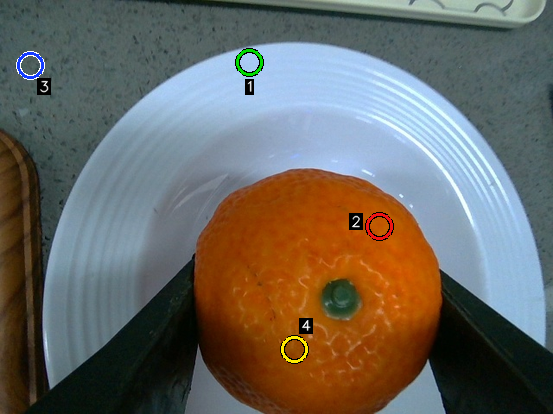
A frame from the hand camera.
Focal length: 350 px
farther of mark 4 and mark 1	mark 1
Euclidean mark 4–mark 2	32 millimetres
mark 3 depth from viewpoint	159 millimetres
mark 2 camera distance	78 millimetres
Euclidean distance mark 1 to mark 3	103 millimetres
